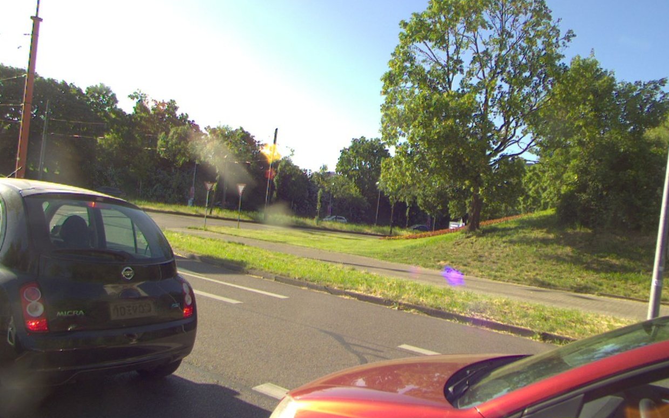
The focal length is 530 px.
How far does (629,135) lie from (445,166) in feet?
21.5

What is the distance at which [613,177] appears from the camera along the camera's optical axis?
805 inches

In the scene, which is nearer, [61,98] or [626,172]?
[626,172]

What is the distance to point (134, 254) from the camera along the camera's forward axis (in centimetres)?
406

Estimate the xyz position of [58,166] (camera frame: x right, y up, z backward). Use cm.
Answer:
(-3593, 534, -6998)

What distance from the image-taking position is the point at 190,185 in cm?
7677

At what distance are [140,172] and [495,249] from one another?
2353 inches

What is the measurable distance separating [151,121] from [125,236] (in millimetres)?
76063

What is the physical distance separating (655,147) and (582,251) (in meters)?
5.88

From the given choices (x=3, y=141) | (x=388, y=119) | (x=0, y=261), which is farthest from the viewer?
(x=3, y=141)

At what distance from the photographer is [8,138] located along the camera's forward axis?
6272cm

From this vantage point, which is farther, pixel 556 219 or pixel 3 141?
pixel 3 141

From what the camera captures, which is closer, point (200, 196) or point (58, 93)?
point (58, 93)

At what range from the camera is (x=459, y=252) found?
71.8 ft

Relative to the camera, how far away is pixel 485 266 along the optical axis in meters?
19.2

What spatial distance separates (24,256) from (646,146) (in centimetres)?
2160

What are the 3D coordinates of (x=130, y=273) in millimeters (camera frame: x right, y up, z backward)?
(-1490, -458, -3908)

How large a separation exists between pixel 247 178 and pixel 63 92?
24995mm

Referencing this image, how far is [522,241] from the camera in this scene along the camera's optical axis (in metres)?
21.3

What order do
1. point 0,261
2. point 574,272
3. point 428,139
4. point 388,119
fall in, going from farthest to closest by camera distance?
point 388,119
point 428,139
point 574,272
point 0,261

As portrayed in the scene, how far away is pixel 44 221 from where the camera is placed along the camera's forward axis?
3665 millimetres

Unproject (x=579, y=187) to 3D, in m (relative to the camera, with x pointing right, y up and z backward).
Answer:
(10.25, 0.83, -22.24)

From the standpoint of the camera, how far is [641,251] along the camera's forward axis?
714 inches
